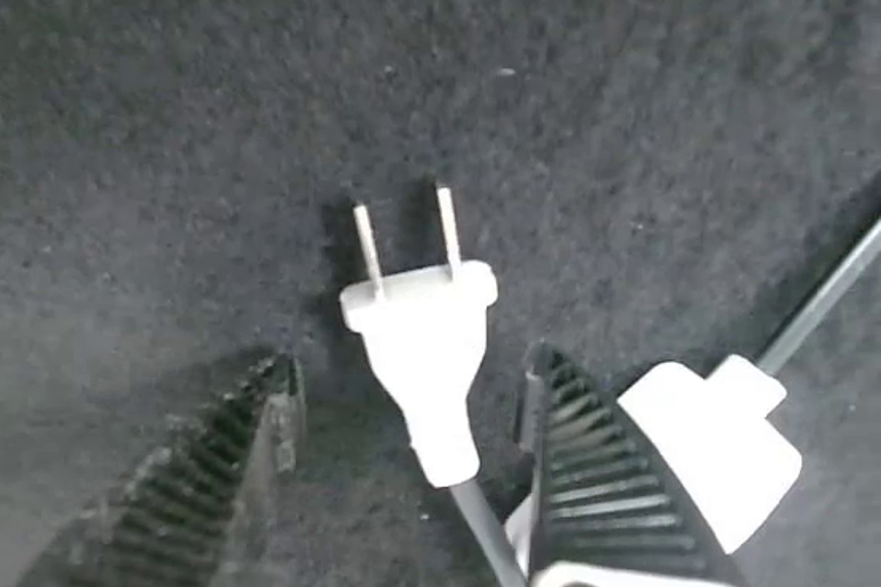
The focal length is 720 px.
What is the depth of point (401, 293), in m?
0.117
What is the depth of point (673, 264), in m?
0.132
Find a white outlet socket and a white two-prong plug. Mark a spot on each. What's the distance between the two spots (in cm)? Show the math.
White outlet socket: pixel (710, 441), depth ≈ 13.2 cm
White two-prong plug: pixel (419, 339), depth ≈ 11.8 cm
Offset across the image ≈ 5.7 cm
Depth offset = 13.2 - 11.8 = 1.4 cm
Distance = √(offset across the image² + depth offset²) = √(5.7² + 1.4²) = 5.9 cm
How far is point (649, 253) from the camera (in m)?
0.130
